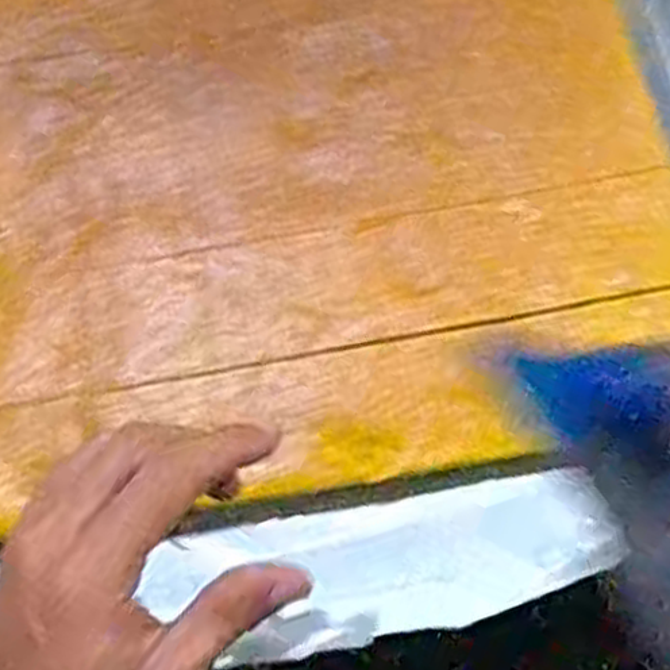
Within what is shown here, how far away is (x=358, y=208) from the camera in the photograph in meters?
0.57

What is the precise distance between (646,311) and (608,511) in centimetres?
11.2

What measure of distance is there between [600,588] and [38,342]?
0.34 m

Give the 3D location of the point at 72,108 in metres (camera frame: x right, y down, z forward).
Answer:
(-0.164, -0.141, 0.581)

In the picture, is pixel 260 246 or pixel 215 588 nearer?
pixel 215 588

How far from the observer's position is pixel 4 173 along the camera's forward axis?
1.882 feet

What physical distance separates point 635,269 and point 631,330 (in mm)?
36

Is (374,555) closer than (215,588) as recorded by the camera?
No

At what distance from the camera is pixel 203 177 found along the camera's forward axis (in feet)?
1.90

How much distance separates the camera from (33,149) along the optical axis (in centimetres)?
57.6

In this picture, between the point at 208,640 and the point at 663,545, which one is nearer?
the point at 208,640

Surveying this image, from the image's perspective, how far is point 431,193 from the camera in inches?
22.59

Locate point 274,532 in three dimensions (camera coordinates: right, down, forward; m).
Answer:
(-0.034, 0.109, 0.551)

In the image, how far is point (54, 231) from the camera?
0.57 m

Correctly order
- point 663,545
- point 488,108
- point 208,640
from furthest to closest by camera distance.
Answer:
point 488,108
point 663,545
point 208,640

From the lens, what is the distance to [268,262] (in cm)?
56.2

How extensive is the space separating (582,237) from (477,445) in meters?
0.14

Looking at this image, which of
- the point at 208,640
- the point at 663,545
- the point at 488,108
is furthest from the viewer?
the point at 488,108

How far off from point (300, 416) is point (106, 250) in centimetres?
15.5

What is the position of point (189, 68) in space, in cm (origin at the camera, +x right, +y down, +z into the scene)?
(-9.3, -17.0, 59.2)

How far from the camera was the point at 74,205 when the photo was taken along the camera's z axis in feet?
1.88

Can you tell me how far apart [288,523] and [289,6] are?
0.32 meters

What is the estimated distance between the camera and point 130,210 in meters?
0.57
